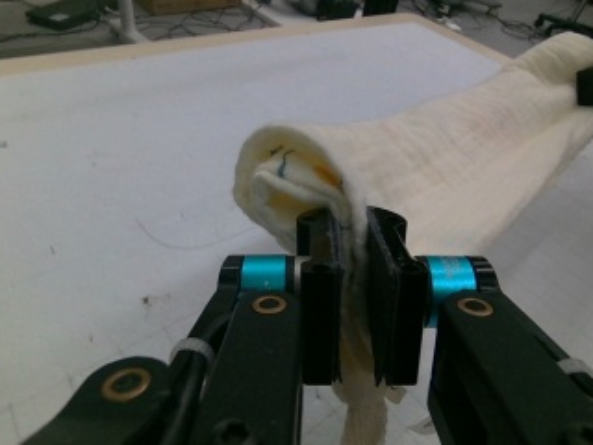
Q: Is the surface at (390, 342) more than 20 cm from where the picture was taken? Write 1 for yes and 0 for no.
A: 0
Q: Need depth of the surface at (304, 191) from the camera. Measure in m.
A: About 0.102 m.
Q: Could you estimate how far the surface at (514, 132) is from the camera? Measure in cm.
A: 20.3 cm from the camera.
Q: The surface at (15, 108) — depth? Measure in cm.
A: Close to 28.3 cm.
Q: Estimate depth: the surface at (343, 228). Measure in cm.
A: That's 10.0 cm.
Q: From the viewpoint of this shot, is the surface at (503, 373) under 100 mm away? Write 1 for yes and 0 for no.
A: 1
